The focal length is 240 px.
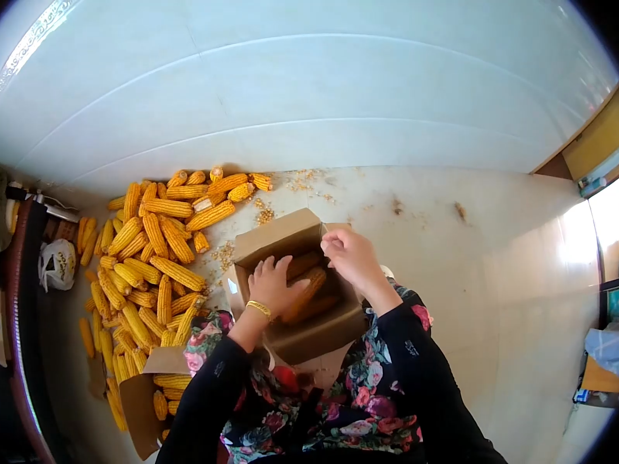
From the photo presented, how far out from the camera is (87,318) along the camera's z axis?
725 millimetres

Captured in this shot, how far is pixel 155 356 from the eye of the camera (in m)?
0.514

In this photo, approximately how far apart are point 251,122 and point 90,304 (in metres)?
1.079

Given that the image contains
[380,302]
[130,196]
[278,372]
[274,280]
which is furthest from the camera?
[130,196]

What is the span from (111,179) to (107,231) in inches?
10.08

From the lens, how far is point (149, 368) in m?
0.492

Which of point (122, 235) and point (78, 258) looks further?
point (78, 258)

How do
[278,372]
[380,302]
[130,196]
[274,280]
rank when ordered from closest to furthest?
[380,302] < [274,280] < [278,372] < [130,196]

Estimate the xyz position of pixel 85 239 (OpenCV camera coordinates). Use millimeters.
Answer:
(-1162, 30, 837)

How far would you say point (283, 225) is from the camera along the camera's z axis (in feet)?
1.849

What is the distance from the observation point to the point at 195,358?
1.075 ft

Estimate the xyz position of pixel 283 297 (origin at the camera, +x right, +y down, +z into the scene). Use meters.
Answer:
(-0.044, 0.111, 0.391)

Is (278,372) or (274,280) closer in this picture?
(274,280)

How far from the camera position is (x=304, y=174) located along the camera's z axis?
3.054ft

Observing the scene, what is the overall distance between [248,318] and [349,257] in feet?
0.583

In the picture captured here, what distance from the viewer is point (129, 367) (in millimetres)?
662

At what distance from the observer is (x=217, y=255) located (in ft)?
2.769

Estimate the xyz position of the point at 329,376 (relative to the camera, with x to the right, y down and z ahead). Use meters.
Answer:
(0.078, 0.498, 0.715)

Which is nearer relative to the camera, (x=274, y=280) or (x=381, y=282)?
(x=381, y=282)

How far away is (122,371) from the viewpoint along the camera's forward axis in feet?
2.146

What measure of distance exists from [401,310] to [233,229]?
697 millimetres

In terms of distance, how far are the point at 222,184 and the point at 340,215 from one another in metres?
0.454

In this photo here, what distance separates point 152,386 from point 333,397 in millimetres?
545
